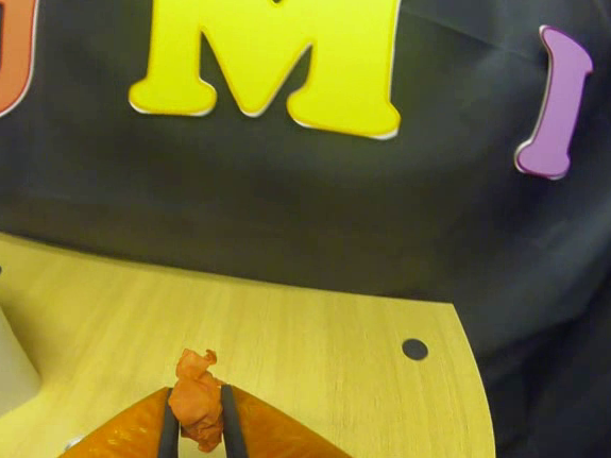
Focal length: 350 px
For this image, determine the depth of the desktop at pixel (284, 346). Give it in mm. 527
How far back from the lens is pixel (133, 11) (mm)? 322
the depth at pixel (412, 281) (mm)? 659
For this image, determine the depth of the crumpled paper at pixel (197, 397). Give it in mm. 111
Which is the closer of the two, pixel (218, 288) or pixel (10, 135)? pixel (10, 135)
Estimate the true distance between the desktop at pixel (284, 346) and the crumpled paper at pixel (197, 397). Give it in mm. 440
